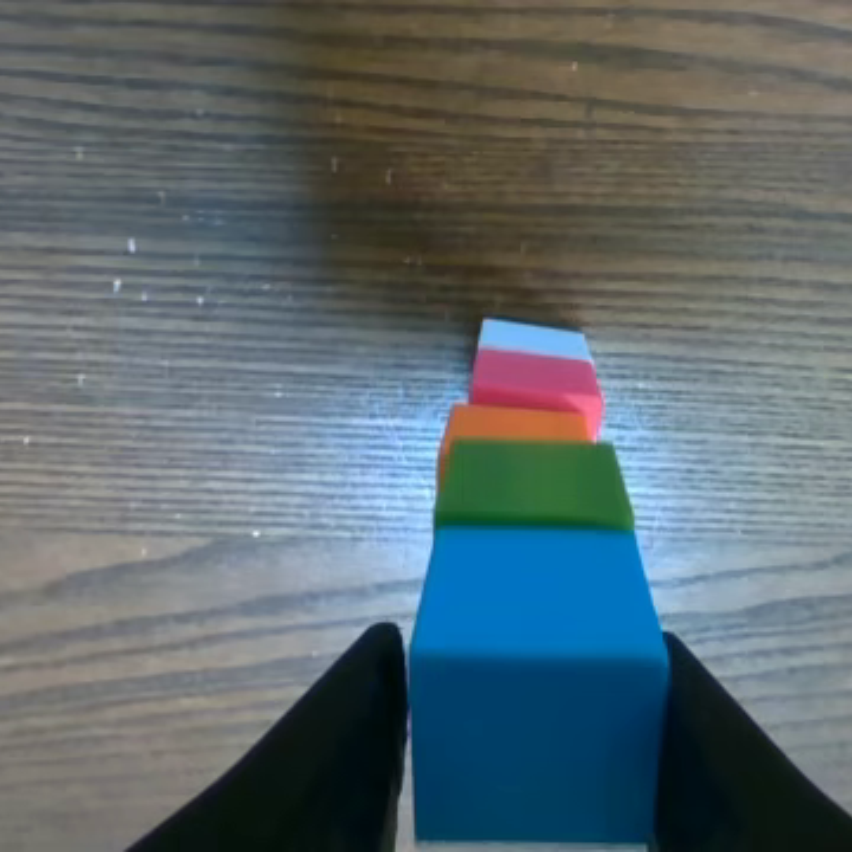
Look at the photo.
Prompt: How far do I need to slide sideways to line up with the blue cube at pixel x=538, y=654 (centimeters)? Tell me briefly.
Response: About 0.2 centimetres to the right, I think.

Prompt: Distance of the orange cube at pixel x=476, y=422 from the gripper fingertips (centimeters)? Tell me briefly.
Response: 4.7 centimetres away.

Prompt: What move in the plane normal to the approach direction makes the tool tip face the green cube at pixel x=524, y=483 head-on (centimeters)? Answer in a sentence.
Response: Correction is 0.0 centimetres to the right and 1.6 centimetres up.

Prompt: What's the depth to the green cube at pixel x=524, y=483 (centimeters)? Tell me briefly.
Response: Looks like 10.9 centimetres.

Prompt: by how far is the blue cube at pixel x=538, y=654 above or below the gripper axis in the wrist cam image
Report lengths in centimeters. Answer in a sentence.
Response: I'd say 1.9 centimetres up.

